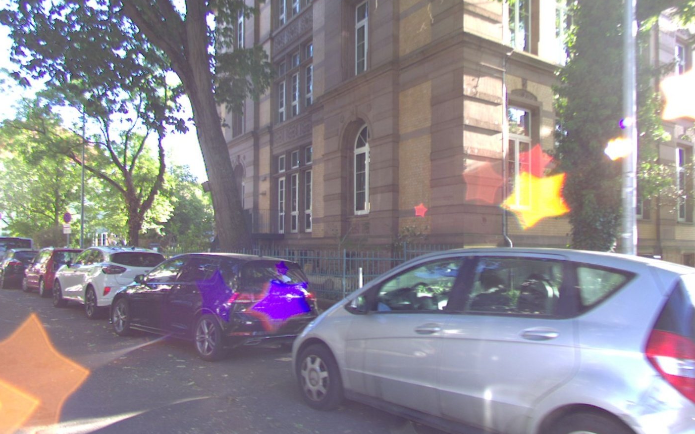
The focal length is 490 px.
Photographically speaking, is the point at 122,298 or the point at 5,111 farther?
the point at 5,111

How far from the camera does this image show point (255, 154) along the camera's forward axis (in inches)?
937

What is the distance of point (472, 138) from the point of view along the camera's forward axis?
1284 cm

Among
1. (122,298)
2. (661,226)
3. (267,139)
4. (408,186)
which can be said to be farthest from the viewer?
(267,139)

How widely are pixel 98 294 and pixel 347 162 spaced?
9516 millimetres

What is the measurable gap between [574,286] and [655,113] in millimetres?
7796

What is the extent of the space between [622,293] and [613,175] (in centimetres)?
734

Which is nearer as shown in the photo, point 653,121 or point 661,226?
point 653,121

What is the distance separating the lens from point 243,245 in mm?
14866

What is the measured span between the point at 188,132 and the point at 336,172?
7.47 m

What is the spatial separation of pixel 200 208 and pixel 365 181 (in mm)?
50476

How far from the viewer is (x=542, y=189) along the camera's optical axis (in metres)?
14.7

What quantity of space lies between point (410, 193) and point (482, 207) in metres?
2.32

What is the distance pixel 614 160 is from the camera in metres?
9.02

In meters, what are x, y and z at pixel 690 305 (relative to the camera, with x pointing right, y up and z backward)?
(1.91, -0.48, -2.74)

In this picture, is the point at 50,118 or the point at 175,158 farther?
the point at 175,158

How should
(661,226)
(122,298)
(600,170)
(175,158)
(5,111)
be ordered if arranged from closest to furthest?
(122,298) → (600,170) → (661,226) → (5,111) → (175,158)

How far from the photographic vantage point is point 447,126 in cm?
1326

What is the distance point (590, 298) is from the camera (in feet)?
10.2

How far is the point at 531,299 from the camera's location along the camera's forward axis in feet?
14.2

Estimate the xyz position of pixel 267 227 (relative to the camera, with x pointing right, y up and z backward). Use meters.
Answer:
(-3.69, -0.47, -22.75)

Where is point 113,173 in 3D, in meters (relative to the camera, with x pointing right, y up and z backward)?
(-14.10, 2.53, -29.86)

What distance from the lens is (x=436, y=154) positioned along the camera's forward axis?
44.4 feet
